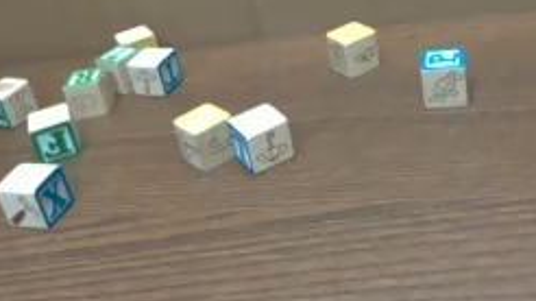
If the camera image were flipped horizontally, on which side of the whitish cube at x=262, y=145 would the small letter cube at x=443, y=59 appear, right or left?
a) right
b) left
b) left
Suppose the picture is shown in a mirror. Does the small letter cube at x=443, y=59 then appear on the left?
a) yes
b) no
a) yes
